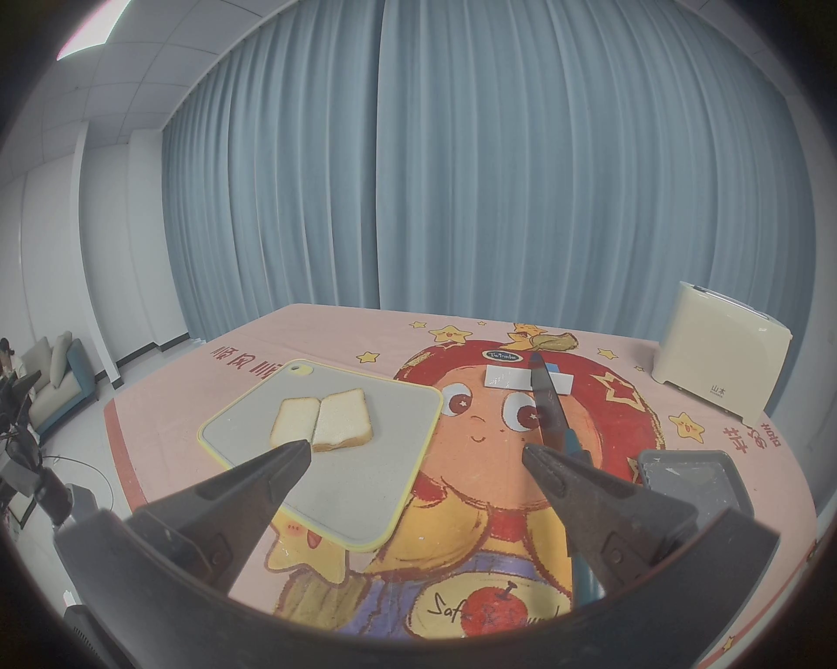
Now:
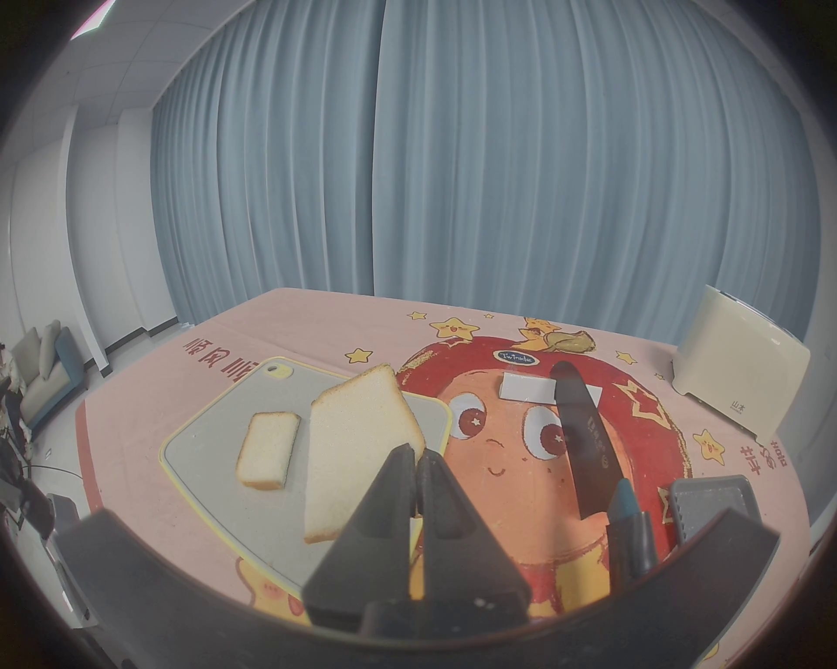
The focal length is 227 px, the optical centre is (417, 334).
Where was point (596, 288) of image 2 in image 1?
[590, 295]
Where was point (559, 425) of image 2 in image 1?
[534, 406]
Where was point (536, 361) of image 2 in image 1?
[520, 358]
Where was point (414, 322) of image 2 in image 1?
[415, 330]
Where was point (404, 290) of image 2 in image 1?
[408, 303]
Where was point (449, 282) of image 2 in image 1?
[450, 295]
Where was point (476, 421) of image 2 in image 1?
[463, 403]
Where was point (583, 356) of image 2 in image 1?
[564, 353]
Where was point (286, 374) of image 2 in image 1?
[307, 372]
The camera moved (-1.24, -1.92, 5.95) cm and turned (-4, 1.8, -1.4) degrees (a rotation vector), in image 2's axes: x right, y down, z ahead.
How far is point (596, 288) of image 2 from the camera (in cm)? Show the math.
Match in image 1: (590, 295)
Lens distortion: too large to triangulate
Depth ≈ 76.2 cm
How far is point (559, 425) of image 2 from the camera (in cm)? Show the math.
Match in image 1: (534, 406)
Lens distortion: too large to triangulate
Depth ≈ 19.7 cm
